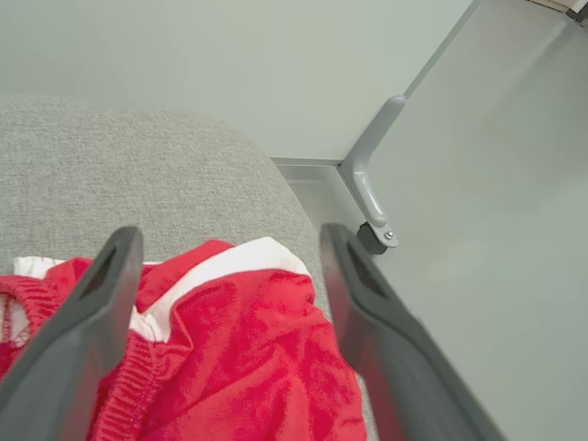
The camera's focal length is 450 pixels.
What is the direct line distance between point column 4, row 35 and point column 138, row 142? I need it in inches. 12.6 in
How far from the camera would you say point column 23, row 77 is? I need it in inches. 19.7 in
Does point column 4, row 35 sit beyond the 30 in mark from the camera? No
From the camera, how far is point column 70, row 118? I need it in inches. 10.7 in
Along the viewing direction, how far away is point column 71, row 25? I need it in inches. 18.9 in
